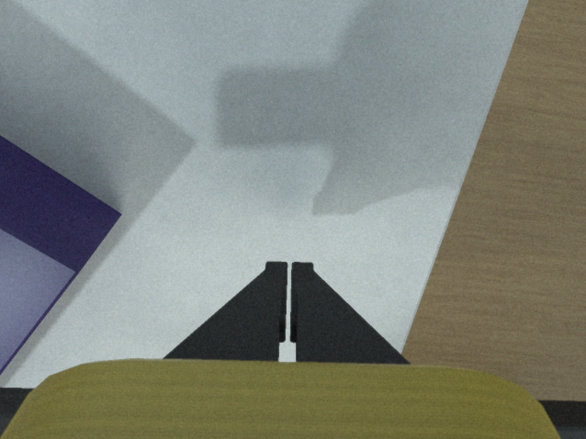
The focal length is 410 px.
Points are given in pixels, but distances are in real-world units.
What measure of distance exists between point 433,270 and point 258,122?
43.77 inches

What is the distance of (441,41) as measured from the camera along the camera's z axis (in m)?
0.11

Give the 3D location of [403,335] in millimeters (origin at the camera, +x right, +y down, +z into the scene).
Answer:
(43, 45, 158)

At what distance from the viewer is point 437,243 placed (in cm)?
14.0

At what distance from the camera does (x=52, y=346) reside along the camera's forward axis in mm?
151

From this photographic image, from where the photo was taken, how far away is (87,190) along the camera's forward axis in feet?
0.41

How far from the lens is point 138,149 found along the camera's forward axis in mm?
120

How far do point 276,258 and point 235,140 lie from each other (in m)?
0.04

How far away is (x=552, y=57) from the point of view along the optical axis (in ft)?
2.96

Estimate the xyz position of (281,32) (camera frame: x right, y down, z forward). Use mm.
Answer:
(-3, -49, 108)

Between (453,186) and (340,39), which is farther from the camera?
(453,186)

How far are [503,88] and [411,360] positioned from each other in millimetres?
833

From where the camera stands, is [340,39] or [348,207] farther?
[348,207]

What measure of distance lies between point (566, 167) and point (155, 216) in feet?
3.81

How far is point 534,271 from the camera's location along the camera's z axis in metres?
1.16

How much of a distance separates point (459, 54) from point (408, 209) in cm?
4.8

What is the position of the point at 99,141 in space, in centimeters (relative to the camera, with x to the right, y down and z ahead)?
(-5.6, -2.2, 11.8)

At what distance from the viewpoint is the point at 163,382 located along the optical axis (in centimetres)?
5.6

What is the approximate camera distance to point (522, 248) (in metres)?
1.12

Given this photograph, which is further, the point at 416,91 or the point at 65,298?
the point at 65,298

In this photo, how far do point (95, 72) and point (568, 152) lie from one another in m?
1.16
